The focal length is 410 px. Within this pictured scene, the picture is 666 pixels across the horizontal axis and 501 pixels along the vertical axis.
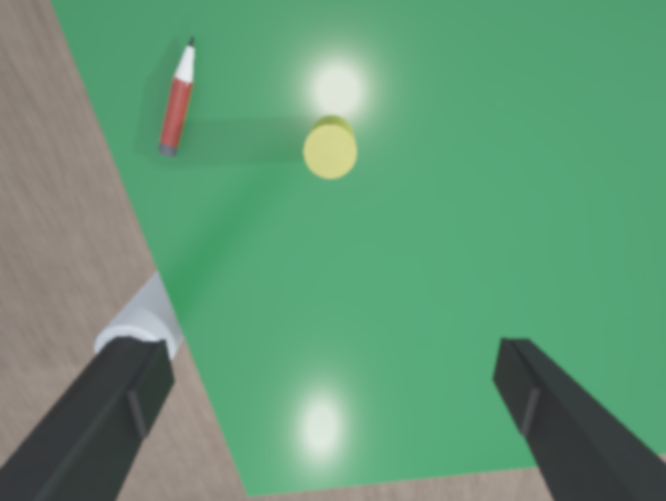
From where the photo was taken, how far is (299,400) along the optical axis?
565 millimetres

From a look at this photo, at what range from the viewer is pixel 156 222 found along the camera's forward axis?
465mm

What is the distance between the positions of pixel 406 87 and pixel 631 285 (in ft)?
1.157

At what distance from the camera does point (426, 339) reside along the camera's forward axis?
521 millimetres

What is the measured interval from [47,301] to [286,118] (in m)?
1.359

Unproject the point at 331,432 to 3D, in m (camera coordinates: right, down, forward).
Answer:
(-0.003, 0.265, 0.588)

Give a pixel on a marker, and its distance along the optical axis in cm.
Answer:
(177, 105), 40.0 cm

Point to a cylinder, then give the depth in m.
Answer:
(331, 146), 0.349 m

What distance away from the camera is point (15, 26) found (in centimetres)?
106.8

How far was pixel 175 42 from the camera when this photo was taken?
39.5 centimetres

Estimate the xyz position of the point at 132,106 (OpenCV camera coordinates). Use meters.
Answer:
(-0.198, -0.141, 0.418)

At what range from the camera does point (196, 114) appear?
42.0 cm

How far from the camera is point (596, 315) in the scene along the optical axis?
50.3cm

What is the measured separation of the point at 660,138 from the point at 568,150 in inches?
3.52

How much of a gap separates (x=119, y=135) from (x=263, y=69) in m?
0.163

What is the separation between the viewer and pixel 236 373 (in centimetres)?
54.8
